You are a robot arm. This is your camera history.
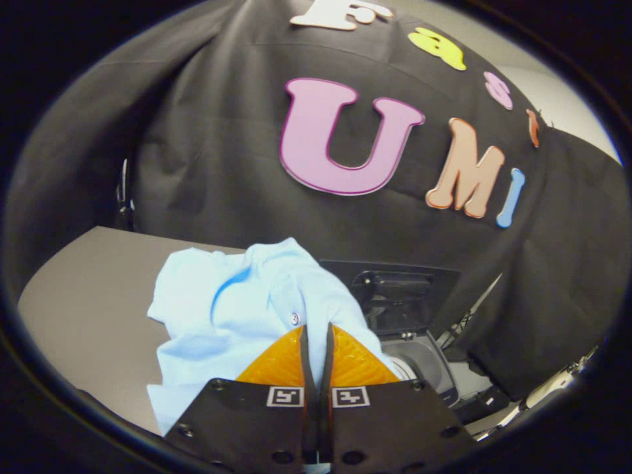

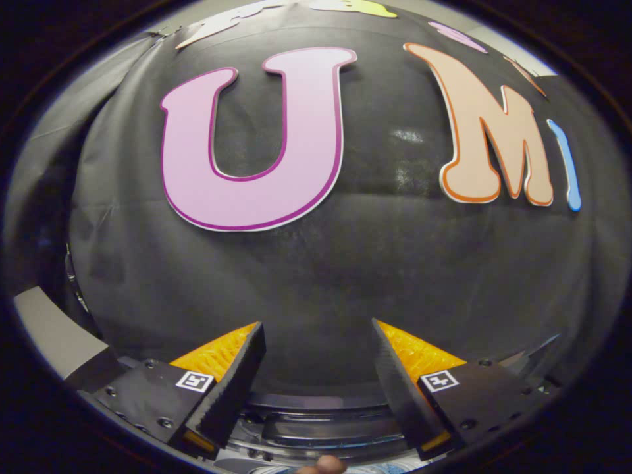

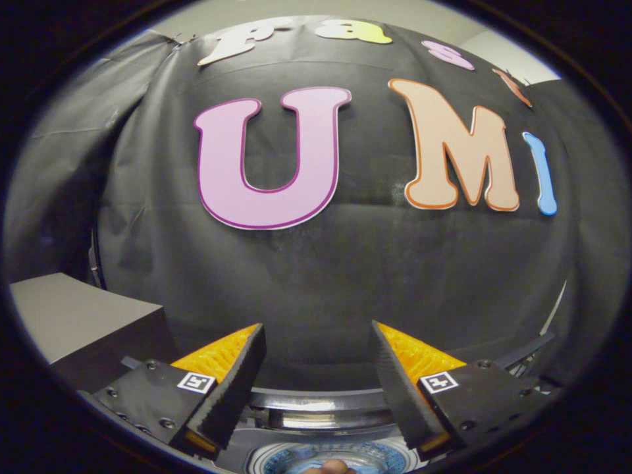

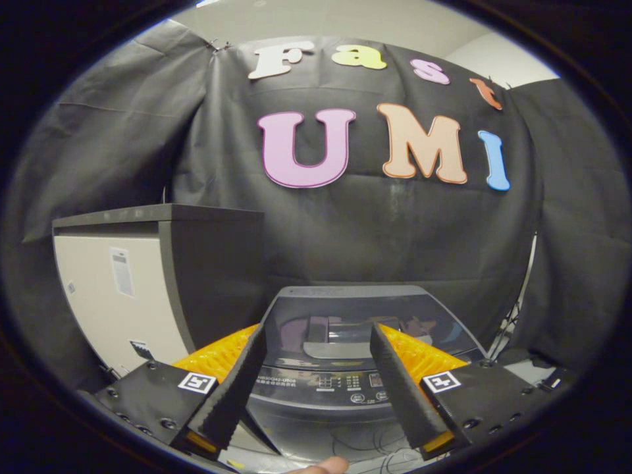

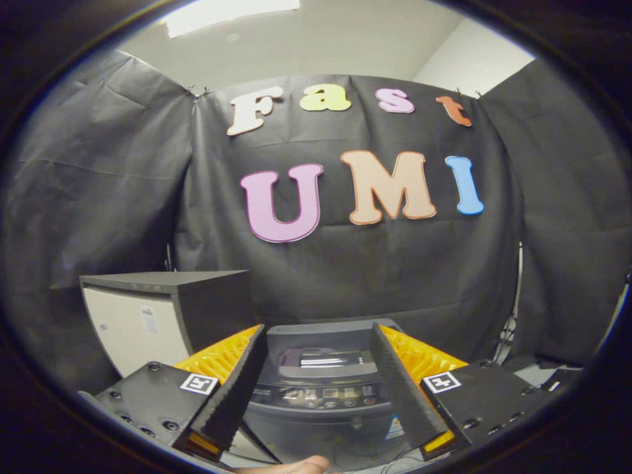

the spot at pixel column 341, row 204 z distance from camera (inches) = 28.3
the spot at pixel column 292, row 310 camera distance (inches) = 28.9
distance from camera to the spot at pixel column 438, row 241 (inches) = 27.2
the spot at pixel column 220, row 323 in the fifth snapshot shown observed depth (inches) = 14.0
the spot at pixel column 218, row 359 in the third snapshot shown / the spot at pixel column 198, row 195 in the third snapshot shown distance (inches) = 14.9
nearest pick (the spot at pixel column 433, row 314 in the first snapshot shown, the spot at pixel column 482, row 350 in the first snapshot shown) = spot at pixel column 433, row 314 in the first snapshot shown
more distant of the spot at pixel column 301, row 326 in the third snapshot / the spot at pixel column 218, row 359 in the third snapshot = spot at pixel column 301, row 326 in the third snapshot
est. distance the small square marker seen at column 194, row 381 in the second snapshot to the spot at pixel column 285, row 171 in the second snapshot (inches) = 9.1
